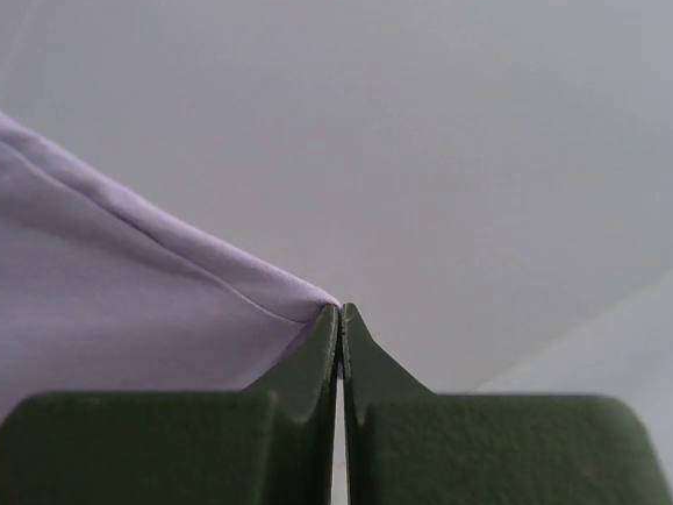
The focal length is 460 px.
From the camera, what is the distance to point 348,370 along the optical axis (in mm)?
92

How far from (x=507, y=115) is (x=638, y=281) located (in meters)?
0.28

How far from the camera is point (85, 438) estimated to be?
0.03 metres

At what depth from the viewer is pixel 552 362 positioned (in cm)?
62.5

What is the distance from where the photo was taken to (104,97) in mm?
634

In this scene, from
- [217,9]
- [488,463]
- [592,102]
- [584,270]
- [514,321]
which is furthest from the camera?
[514,321]

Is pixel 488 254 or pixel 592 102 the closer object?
pixel 592 102

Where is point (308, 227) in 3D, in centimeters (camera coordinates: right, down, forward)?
(-3.9, -3.6, 65.1)

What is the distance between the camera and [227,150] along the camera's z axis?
62.9cm

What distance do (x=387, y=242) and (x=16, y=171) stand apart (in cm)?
49.8

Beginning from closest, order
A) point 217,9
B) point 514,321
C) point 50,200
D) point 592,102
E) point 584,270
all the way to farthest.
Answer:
point 50,200, point 592,102, point 217,9, point 584,270, point 514,321

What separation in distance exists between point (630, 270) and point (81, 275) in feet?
2.08

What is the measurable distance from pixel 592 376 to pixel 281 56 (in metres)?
0.56

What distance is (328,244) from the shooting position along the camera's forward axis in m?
0.66

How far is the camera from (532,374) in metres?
0.64

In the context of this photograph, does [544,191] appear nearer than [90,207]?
No

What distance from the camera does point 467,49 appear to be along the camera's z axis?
52.6 centimetres

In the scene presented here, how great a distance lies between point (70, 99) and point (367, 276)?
0.49m

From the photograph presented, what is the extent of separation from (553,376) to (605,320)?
0.10 meters

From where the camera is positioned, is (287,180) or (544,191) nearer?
(544,191)

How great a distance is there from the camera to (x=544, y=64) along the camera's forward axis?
1.696ft

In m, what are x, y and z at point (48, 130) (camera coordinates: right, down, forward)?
(-0.423, -0.178, 0.671)

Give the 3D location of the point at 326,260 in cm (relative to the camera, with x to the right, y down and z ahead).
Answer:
(-1.5, 1.1, 66.6)
